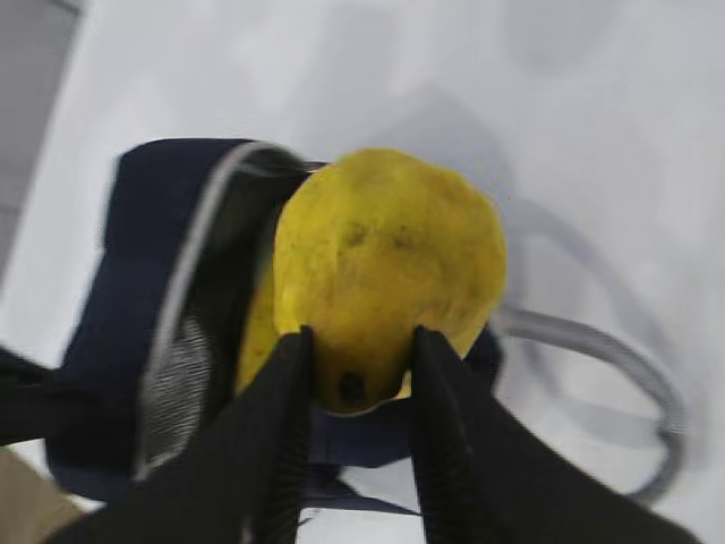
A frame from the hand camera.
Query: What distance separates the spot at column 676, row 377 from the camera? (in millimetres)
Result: 325mm
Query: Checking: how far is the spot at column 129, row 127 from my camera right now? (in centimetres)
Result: 60.0cm
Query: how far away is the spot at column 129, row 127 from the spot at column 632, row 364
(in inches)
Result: 20.9in
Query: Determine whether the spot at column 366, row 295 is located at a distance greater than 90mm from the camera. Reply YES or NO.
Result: YES
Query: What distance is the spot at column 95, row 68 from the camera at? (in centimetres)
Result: 64.5cm
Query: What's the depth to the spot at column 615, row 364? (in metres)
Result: 0.342m
